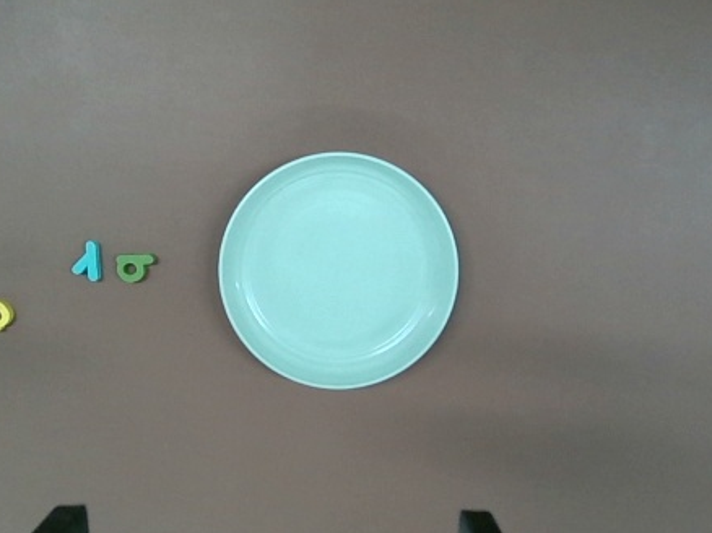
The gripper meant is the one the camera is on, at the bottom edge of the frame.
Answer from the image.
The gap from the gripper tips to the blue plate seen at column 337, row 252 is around 38.9 cm.
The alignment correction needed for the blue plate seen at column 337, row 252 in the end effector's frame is 2.8 cm right and 5.2 cm up.
